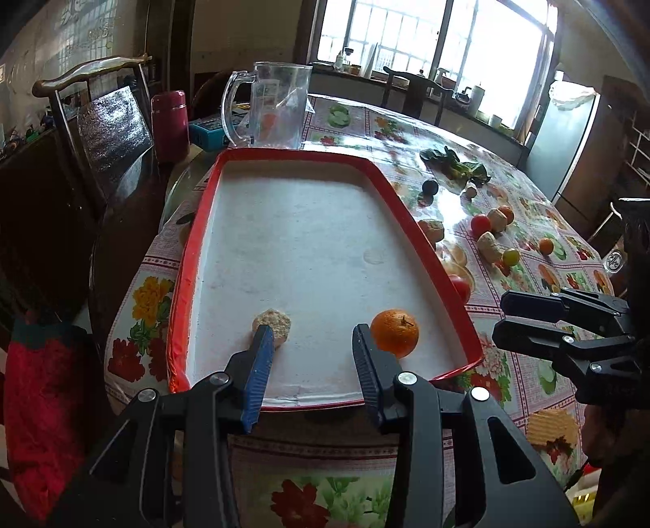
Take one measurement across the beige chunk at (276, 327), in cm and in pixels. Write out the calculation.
Actual size ≈ 2.3 cm
Edges: (257, 315), (288, 336)
Apparent size = √((288 - 257)² + (336 - 315)²) = 37 px
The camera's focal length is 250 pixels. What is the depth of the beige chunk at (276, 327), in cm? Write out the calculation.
Distance = focal length × actual size / apparent size = 250 × 2.3 / 37 = 15.5 cm
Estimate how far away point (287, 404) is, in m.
0.136
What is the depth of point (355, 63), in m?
1.257
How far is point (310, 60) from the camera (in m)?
1.275
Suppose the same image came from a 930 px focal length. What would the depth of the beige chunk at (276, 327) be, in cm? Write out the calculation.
Distance = focal length × actual size / apparent size = 930 × 2.3 / 37 = 57.8 cm
